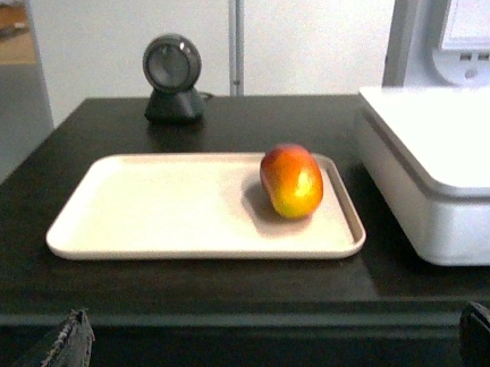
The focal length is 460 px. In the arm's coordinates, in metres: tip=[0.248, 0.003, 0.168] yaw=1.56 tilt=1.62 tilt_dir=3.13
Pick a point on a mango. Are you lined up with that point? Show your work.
Mango: pixel (290, 173)
Going straight down, the gripper lands: below the picture
Offset right in the picture ≈ 0.052 m
Offset up in the picture ≈ 0.348 m
Picture right, in the arm's axes = (cos(yaw), sin(yaw)) = (cos(1.56), sin(1.56)) = (0.011, 1.000)
Picture up, in the arm's axes = (-sin(yaw), cos(yaw)) = (-1.000, 0.011)
Move = offset right · picture right + offset up · picture up = 0.052 · (0.011, 1.000) + 0.348 · (-1.000, 0.011) = (-0.347, 0.056) m
Goal = tip + move = (0.248, 0.003) + (-0.347, 0.056) = (-0.099, 0.059) m
Length of the move = √((-0.347)² + 0.056²) = 0.351 m
Lined up (within 0.02 m)? 0.351 ≥ 0.02, so no
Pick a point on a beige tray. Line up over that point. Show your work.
Beige tray: pixel (138, 205)
Going straight down, the gripper lands: below the picture
Offset right in the picture ≈ -0.109 m
Offset up in the picture ≈ 0.379 m
Picture right, in the arm's axes = (cos(yaw), sin(yaw)) = (cos(1.56), sin(1.56)) = (0.011, 1.000)
Picture up, in the arm's axes = (-sin(yaw), cos(yaw)) = (-1.000, 0.011)
Move = offset right · picture right + offset up · picture up = -0.109 · (0.011, 1.000) + 0.379 · (-1.000, 0.011) = (-0.380, -0.105) m
Goal = tip + move = (0.248, 0.003) + (-0.380, -0.105) = (-0.132, -0.102) m
Length of the move = √((-0.380)² + (-0.105)²) = 0.394 m
Lined up already (within 0.02 m)? 0.394 ≥ 0.02, so no
